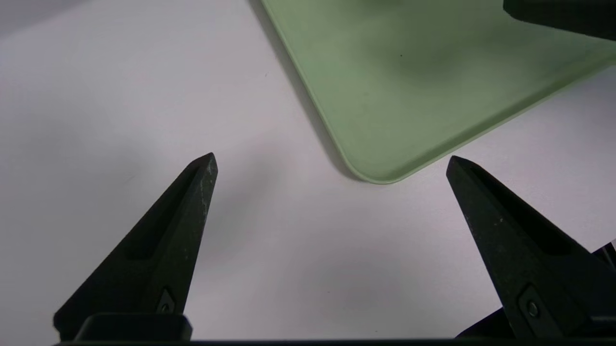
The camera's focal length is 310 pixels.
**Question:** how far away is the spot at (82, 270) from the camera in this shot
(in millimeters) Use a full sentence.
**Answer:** The estimated depth of the spot at (82, 270) from the camera is 224 mm.

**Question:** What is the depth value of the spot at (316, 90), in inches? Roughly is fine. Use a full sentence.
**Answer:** Relative to the camera, the spot at (316, 90) sits at a depth of 9 in.

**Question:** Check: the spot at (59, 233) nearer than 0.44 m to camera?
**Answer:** Yep

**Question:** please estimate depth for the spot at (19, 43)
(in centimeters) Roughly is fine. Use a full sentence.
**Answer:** The spot at (19, 43) is at a depth of 22 cm.

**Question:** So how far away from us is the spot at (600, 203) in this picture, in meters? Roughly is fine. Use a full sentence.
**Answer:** The range from the camera to the spot at (600, 203) is 0.27 m.

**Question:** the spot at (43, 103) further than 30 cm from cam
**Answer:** Nope

